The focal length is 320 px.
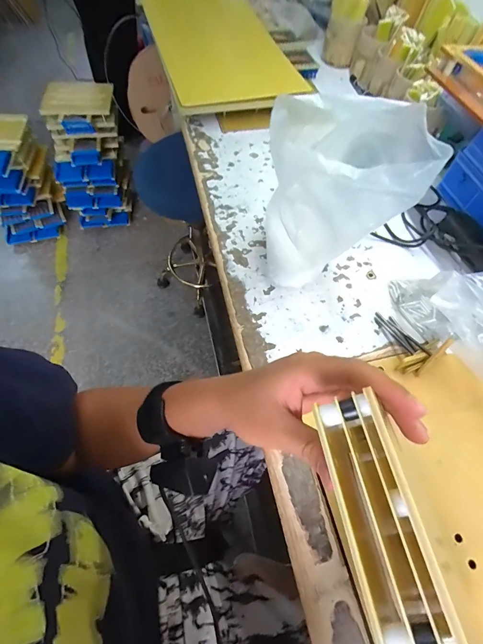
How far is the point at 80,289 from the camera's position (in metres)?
1.386

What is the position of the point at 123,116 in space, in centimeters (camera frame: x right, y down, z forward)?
(-56.8, -99.2, 156.2)

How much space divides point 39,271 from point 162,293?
21.59 inches

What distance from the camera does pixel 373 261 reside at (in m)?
0.558

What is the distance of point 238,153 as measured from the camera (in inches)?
27.28

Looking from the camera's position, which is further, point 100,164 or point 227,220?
point 100,164

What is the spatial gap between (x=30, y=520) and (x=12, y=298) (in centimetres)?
143.6

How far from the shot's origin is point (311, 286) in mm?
524

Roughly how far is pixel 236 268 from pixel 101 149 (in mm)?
1174

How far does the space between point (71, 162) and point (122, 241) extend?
1.243 ft

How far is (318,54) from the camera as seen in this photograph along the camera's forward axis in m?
0.910

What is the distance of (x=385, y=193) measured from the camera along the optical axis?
36.5cm

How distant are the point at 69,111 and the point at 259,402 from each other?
151.8 cm

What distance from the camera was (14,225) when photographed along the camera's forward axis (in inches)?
55.82

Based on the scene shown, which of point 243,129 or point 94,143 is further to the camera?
point 94,143

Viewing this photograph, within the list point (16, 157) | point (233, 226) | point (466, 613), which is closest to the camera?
point (466, 613)

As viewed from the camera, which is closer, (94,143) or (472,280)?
(472,280)

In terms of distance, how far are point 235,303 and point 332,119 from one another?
277 mm

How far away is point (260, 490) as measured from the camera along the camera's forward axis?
35.82 inches

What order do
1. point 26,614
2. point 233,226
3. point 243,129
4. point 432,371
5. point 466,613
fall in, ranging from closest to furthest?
1. point 26,614
2. point 466,613
3. point 432,371
4. point 233,226
5. point 243,129

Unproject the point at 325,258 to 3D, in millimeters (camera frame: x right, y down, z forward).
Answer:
(117, -88, 450)

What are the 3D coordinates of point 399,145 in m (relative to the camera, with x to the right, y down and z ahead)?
(0.187, -0.210, 0.384)

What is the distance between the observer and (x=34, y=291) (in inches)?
55.74
